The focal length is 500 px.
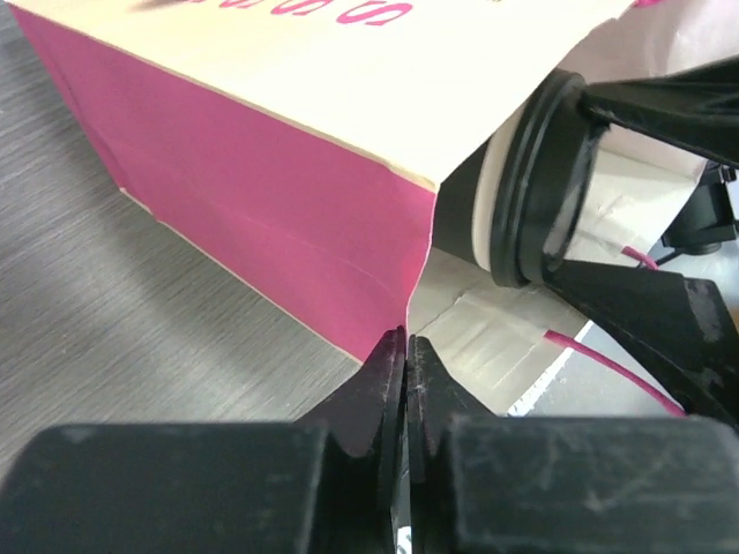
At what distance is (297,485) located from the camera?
0.03m

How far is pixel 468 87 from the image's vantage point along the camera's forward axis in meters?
0.11

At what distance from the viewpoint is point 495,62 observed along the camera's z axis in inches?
4.49

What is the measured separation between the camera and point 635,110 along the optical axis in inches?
6.00

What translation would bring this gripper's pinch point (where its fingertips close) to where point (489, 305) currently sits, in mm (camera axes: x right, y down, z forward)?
(43, -6, 70)

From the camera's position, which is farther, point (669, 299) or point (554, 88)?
point (669, 299)

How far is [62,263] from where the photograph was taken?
0.30 metres

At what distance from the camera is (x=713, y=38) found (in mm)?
244

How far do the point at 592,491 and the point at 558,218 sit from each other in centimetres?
15.8

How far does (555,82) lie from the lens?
170 mm

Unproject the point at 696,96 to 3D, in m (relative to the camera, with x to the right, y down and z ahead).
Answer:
(0.106, -0.059, 0.153)

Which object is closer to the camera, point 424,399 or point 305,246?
point 424,399

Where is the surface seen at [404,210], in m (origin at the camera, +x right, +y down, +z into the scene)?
(0.008, -0.014, 0.107)

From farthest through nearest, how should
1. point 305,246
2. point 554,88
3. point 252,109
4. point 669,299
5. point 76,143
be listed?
point 76,143, point 669,299, point 554,88, point 305,246, point 252,109

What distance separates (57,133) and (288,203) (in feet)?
0.80

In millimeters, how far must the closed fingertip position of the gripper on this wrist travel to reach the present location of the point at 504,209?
61

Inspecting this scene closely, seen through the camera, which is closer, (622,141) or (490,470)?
(490,470)

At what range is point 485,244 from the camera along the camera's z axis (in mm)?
183

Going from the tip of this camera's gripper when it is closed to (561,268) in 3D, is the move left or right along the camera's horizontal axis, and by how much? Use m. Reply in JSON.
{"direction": "right", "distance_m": 0.075}

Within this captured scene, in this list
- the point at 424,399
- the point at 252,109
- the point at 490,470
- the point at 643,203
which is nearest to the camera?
the point at 490,470

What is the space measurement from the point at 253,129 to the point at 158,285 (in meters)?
0.24

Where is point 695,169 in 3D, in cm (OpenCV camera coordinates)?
(18.3, -6.1, 26.3)

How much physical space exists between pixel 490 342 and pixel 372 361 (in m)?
0.10

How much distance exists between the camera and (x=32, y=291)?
298 millimetres

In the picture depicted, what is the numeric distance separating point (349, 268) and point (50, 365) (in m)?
0.25

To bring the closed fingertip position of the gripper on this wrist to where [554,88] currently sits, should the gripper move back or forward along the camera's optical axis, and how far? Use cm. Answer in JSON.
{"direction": "forward", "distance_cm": 2.0}

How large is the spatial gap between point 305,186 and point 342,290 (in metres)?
0.04
